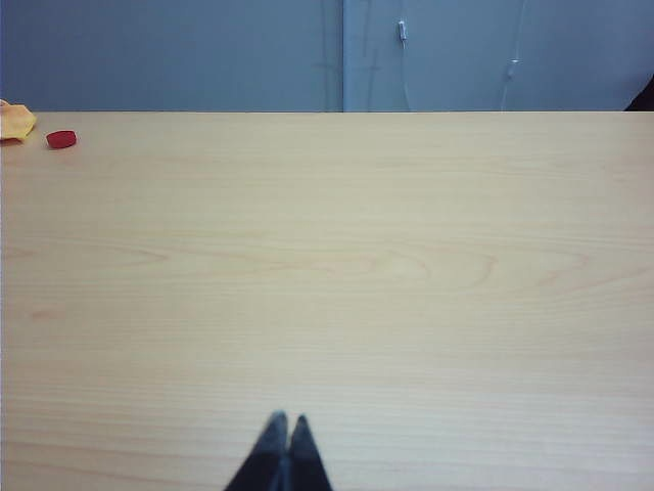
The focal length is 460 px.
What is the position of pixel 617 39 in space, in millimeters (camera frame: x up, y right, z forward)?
(754, 1026, 1690)

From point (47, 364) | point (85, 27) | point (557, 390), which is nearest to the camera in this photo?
point (557, 390)

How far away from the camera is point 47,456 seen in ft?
0.776

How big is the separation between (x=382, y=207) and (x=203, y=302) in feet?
0.645

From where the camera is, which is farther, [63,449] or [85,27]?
[85,27]

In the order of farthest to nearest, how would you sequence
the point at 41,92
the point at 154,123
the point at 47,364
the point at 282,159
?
1. the point at 41,92
2. the point at 154,123
3. the point at 282,159
4. the point at 47,364

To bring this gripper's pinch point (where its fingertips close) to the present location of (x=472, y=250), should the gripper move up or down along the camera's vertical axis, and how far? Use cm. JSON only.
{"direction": "up", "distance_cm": 3.5}

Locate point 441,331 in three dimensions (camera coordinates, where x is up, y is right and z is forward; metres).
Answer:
(-0.056, 0.070, 0.305)

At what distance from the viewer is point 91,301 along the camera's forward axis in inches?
13.30

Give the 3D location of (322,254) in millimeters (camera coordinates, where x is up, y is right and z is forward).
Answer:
(-6, -11, 382)

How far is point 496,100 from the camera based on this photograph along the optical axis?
72.05 inches

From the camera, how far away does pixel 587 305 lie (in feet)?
1.068

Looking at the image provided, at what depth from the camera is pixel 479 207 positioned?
1.457 ft

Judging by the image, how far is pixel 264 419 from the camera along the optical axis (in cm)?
25.3

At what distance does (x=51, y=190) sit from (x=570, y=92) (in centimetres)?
185.8

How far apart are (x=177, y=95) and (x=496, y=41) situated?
1243 mm

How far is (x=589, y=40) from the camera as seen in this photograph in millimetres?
1697

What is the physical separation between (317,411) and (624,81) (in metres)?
2.005

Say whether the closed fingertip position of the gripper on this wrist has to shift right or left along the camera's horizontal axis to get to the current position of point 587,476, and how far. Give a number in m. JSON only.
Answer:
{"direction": "right", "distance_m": 0.130}

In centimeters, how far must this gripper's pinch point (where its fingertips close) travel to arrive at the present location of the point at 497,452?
17.9

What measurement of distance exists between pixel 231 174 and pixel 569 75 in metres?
1.700

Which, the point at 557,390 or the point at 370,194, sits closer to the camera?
the point at 557,390

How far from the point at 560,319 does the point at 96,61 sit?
6.524 feet

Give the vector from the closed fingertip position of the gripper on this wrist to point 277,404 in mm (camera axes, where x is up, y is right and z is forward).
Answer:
(-51, -23, 166)

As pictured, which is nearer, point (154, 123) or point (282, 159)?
point (282, 159)

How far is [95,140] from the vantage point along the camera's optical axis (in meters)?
0.610

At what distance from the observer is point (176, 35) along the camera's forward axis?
1743mm
